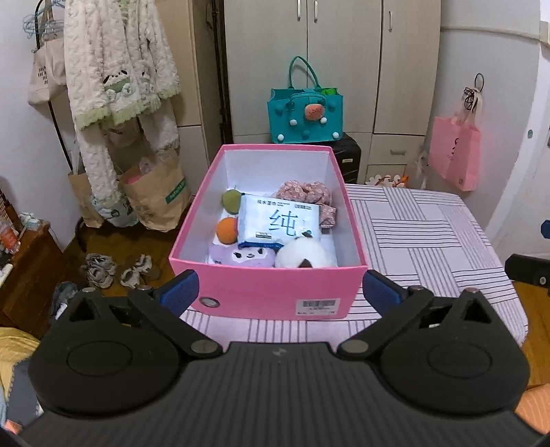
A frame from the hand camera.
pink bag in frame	Y.
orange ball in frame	Y.
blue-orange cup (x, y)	Not visible.
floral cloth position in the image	(306, 190)
